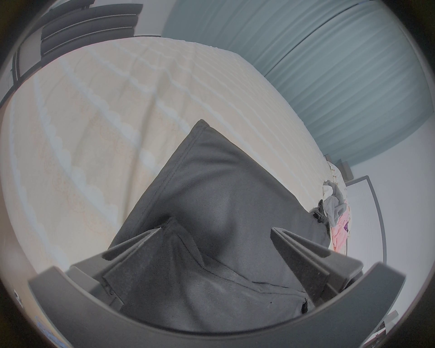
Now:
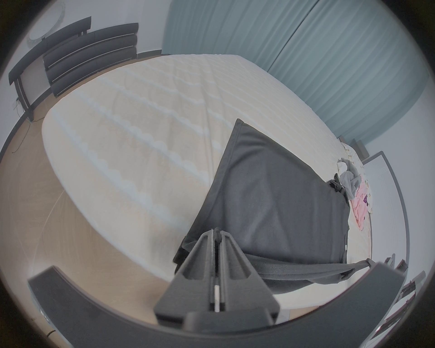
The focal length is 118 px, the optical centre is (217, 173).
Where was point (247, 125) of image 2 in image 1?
[213, 130]
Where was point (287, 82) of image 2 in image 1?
[282, 91]
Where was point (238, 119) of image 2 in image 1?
[200, 121]
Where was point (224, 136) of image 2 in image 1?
[169, 145]
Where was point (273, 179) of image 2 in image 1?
[236, 220]
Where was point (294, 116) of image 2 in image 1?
[284, 127]
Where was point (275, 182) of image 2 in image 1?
[238, 225]
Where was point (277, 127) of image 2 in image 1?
[260, 138]
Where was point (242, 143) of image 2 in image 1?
[195, 159]
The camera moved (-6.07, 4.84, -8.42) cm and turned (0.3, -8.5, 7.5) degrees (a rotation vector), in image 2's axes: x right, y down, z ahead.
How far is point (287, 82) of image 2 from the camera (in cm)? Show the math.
In image 1: (282, 91)
Lens distortion: too large to triangulate
Depth ≈ 103.3 cm
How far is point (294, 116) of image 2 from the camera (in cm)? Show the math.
In image 1: (284, 127)
Lens distortion: too large to triangulate
Depth ≈ 48.7 cm
